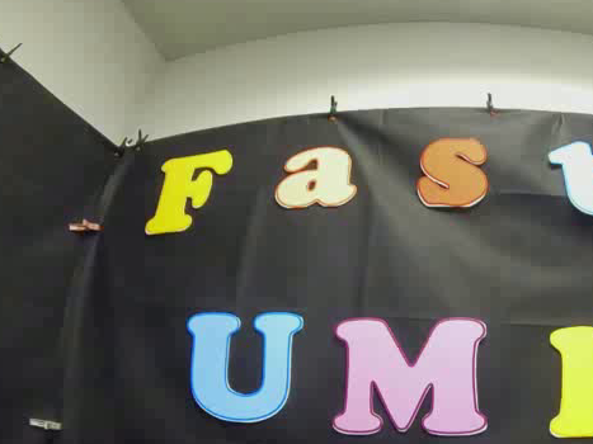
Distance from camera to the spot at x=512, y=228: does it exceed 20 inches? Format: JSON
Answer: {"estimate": true}
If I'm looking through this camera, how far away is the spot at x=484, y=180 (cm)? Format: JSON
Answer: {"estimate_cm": 111}
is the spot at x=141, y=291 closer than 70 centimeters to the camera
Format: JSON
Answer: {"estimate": false}
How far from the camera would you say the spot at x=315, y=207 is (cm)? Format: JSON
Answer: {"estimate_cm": 119}
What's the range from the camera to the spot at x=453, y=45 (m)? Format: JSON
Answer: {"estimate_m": 1.83}
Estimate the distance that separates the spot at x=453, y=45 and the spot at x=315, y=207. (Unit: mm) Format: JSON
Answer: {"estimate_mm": 1364}
